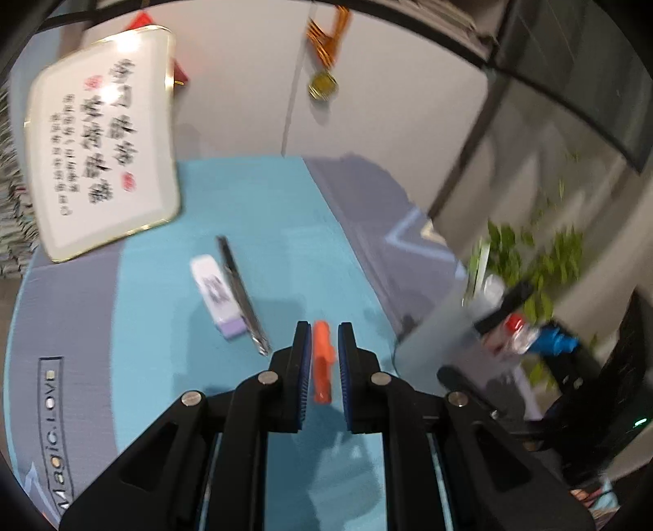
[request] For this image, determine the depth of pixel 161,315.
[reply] 17.3 cm
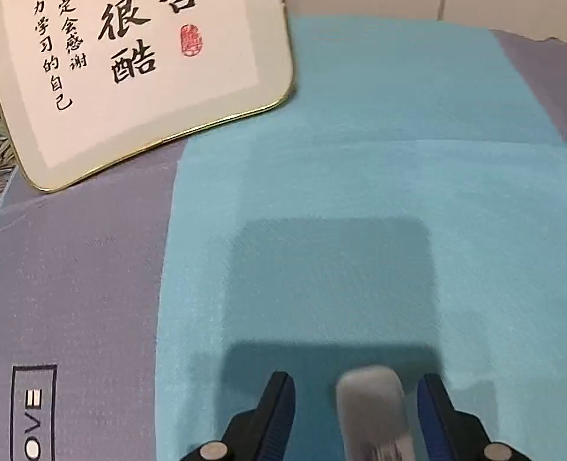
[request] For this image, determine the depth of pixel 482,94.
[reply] 21.9 cm
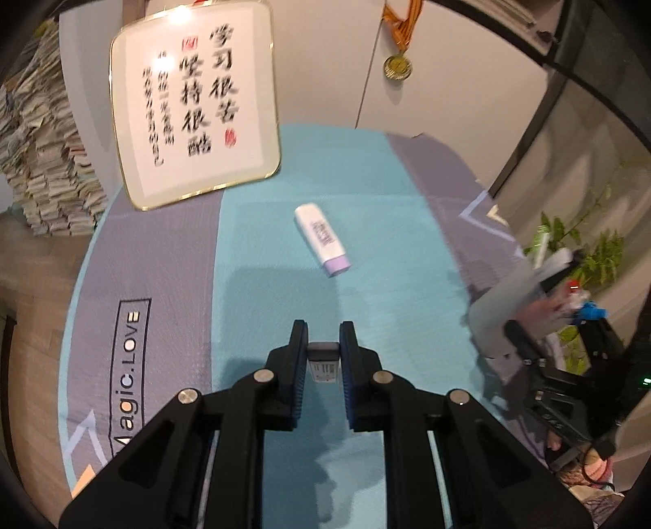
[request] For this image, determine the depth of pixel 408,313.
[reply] 21.5 cm
